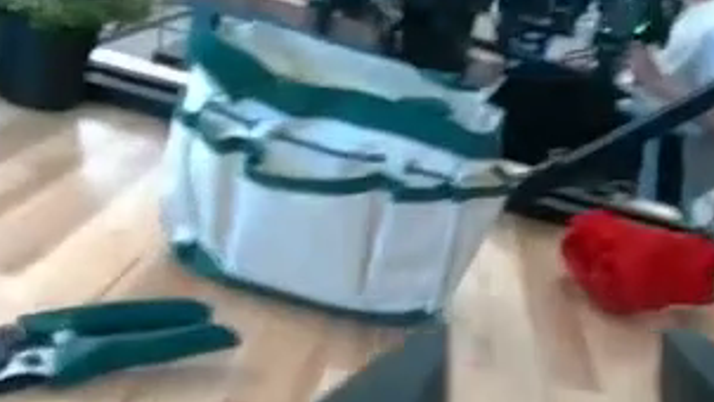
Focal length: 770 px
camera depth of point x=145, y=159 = 66.8 centimeters
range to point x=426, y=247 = 47.6 centimeters
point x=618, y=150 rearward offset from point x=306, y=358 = 30.5 centimeters
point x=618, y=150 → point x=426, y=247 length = 36.2 centimeters
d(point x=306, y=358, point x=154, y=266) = 12.4 centimeters
